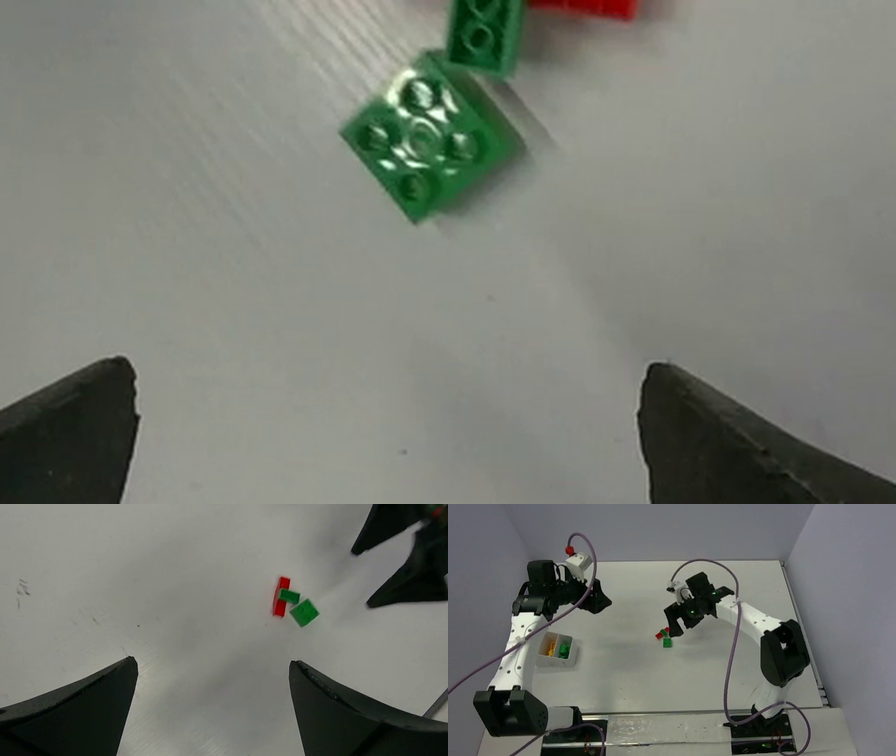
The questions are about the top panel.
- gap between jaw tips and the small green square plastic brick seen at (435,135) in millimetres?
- 94mm
